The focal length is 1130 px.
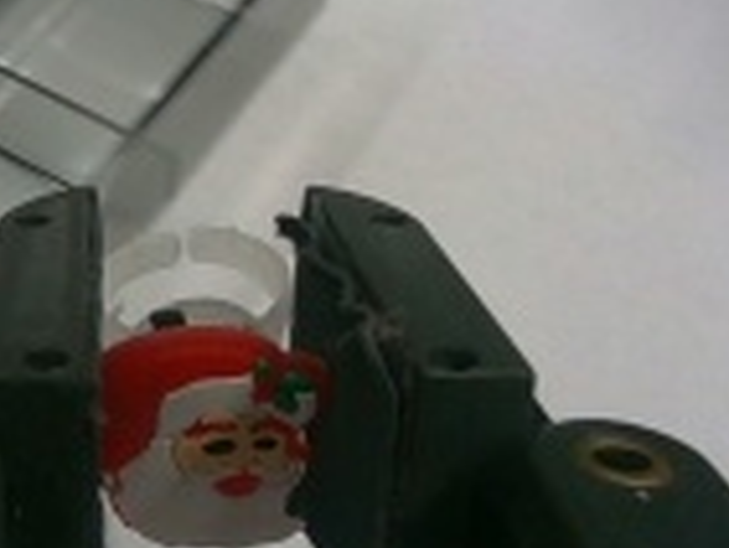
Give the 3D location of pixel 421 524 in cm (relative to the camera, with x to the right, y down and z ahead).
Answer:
(0.3, 1.6, 7.7)

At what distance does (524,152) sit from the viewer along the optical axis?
0.790ft

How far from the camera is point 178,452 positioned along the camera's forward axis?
8.2 cm

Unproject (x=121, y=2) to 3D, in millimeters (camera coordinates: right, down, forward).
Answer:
(-53, -60, 242)

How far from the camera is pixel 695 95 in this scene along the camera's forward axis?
10.17 inches

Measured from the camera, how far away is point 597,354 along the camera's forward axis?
0.714 ft

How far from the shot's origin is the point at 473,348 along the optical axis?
0.078 m

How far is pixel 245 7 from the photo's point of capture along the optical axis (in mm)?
187

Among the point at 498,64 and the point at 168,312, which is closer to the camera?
the point at 168,312

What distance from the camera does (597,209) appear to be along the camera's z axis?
23.6 centimetres

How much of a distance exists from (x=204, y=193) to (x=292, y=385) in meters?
0.141

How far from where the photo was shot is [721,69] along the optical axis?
10.37 inches

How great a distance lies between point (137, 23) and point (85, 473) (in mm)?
184

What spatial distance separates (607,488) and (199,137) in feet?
0.480

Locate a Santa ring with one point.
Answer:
(204, 436)

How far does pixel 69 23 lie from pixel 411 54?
0.243ft
